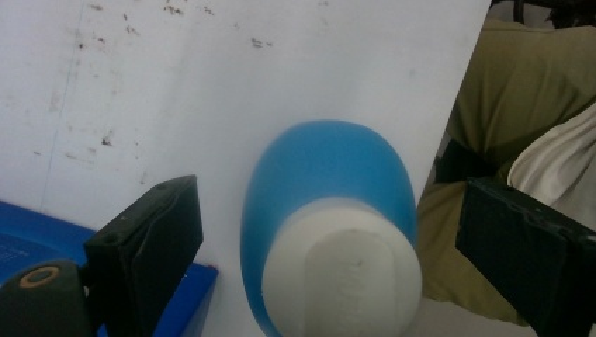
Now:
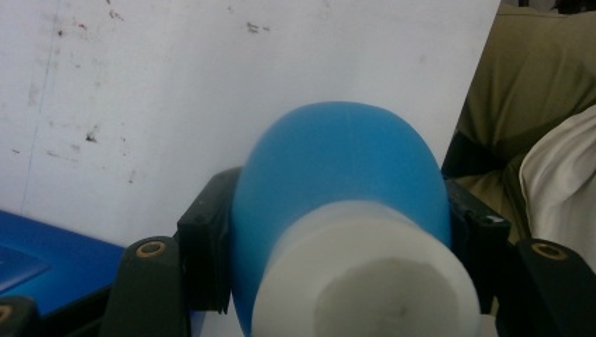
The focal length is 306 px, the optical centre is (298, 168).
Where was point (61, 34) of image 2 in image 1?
[81, 47]
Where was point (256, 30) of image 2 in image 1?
[260, 45]
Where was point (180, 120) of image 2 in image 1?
[189, 126]
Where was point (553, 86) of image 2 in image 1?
[539, 97]
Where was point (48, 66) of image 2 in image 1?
[69, 76]
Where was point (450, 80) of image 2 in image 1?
[438, 93]
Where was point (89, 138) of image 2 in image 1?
[104, 142]
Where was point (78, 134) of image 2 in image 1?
[94, 138]
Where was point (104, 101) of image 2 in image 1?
[119, 108]
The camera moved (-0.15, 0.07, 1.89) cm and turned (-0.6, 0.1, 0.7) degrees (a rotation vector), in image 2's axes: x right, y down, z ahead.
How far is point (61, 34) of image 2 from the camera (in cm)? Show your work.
Same point in image 1: (81, 47)
Lens distortion: small
Without the rotation = (81, 47) rotated by (0.6, -0.1, -0.7) degrees = (78, 46)
Shift in x = 78 - 61 = 17 px
Pixels from centre = 78 - 298 = -220 px
Depth = (focal length × move right - pixels from centre × move ahead) / shift = (306 × (-0.15) - (-220) × 1.89) / 17 = (-45.9 - (-415.8)) / 17 = 369.9 / 17 = 21.8 cm
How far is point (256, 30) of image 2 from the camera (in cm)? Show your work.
Same point in image 1: (260, 45)
Lens distortion: small
Without the rotation = (260, 45) rotated by (0.6, -0.1, -0.7) degrees = (258, 42)
Shift in y = 42 - 30 = 12 px
Pixels from centre = 42 - 168 = -126 px
Depth = (focal length × move down - pixels from centre × move ahead) / shift = (306 × 0.07 - (-126) × 1.89) / 12 = (21.42 - (-238.14)) / 12 = 259.56 / 12 = 21.6 cm
